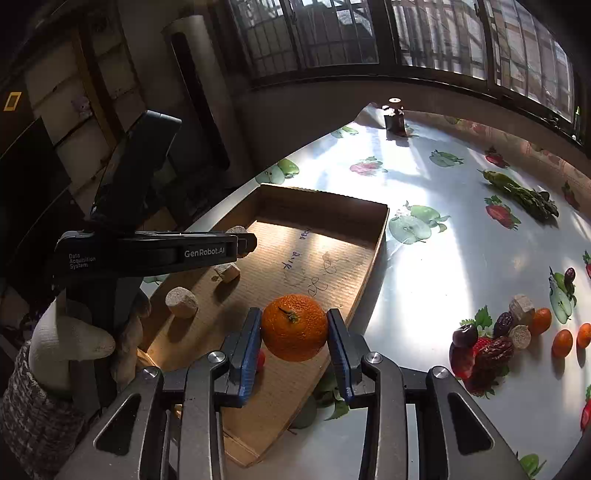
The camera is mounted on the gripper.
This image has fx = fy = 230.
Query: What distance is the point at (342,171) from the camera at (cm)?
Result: About 40.3 centimeters
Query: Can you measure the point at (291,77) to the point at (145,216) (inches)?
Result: About 59.8 inches
